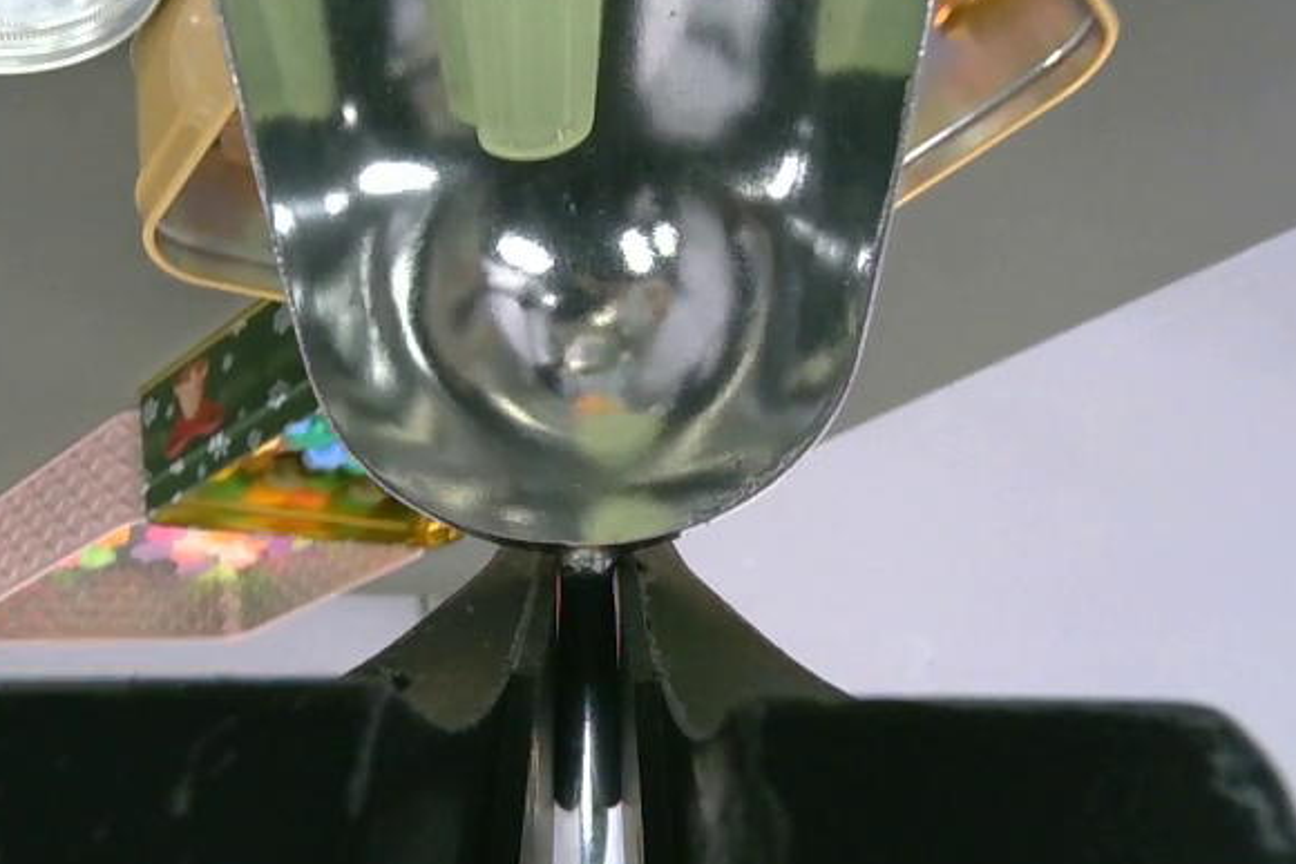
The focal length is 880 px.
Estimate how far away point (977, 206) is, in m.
0.397
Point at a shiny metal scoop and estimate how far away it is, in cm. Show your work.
Pixel: (588, 344)
Endpoints: (262, 194), (892, 194)
Size in the image = 892 − 262 = 630 px
Real size ≈ 6.5 cm
Distance = focal length × real size / size in the image = 880 × 6.5 / 630 = 9.1 cm
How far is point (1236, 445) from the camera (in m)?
0.532
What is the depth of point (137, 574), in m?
0.512
